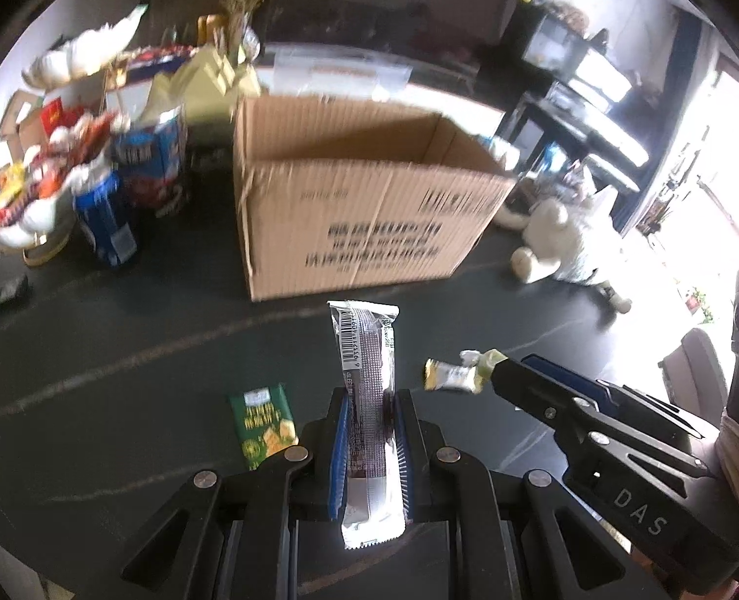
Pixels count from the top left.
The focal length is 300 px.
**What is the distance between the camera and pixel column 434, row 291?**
Pixel column 434, row 291 lies at roughly 0.341 meters from the camera.

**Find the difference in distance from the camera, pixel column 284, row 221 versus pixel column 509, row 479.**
With pixel column 509, row 479 set to zero depth, pixel column 284, row 221 sits at 0.138 meters.

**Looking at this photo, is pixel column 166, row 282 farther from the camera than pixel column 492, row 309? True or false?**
false

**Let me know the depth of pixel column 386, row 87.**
As far as I can tell, pixel column 386, row 87 is 0.379 meters from the camera.

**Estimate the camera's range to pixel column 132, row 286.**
From the viewpoint of this photo, pixel column 132, row 286 is 0.253 meters away.

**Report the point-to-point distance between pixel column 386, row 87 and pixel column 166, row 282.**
As the crow flies, pixel column 386, row 87 to pixel column 166, row 282 is 0.405 meters.

